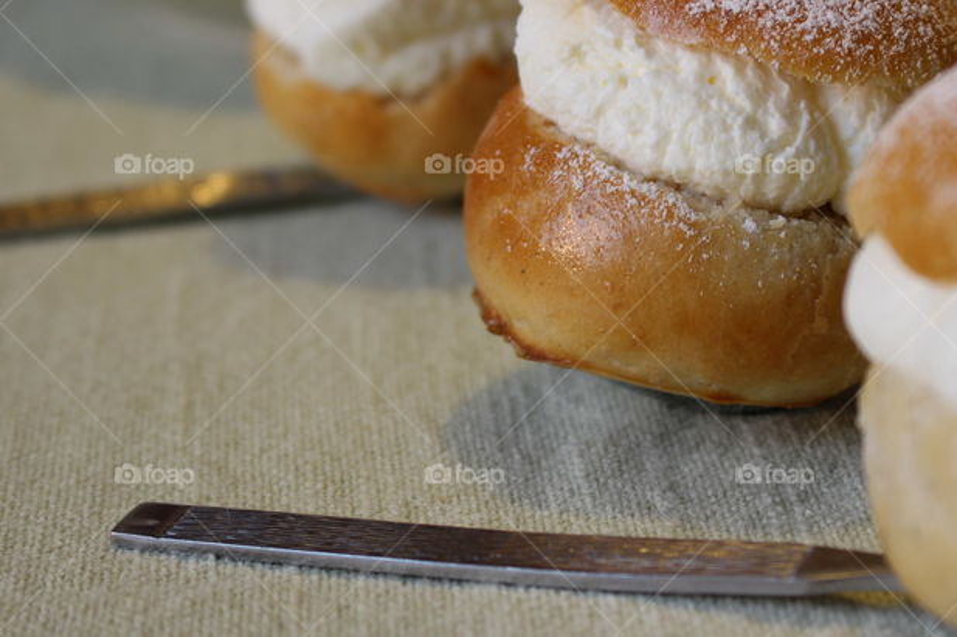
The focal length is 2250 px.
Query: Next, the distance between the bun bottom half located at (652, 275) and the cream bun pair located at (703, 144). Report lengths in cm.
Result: 1.8
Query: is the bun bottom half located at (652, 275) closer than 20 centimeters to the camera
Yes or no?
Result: no
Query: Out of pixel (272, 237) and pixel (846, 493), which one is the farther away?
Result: pixel (272, 237)
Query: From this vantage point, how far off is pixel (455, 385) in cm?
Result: 31.2
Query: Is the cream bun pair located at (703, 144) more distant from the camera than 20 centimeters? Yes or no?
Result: yes
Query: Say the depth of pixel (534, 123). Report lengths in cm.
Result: 29.9
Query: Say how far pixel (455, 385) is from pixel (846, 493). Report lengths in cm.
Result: 6.2
